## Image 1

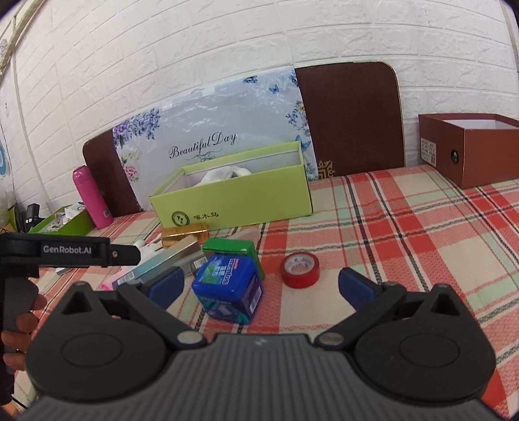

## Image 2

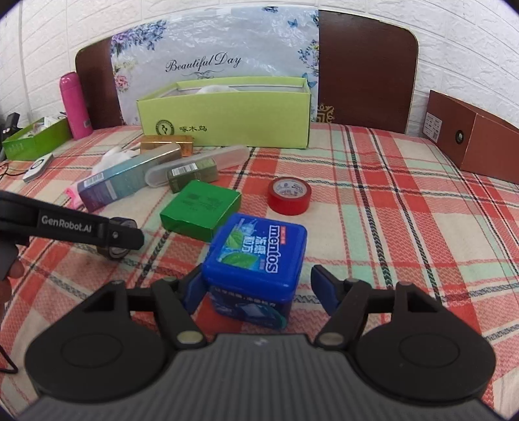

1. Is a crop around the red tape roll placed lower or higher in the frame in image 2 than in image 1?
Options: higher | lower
higher
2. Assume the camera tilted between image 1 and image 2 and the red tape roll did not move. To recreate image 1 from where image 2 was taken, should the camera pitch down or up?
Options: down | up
up
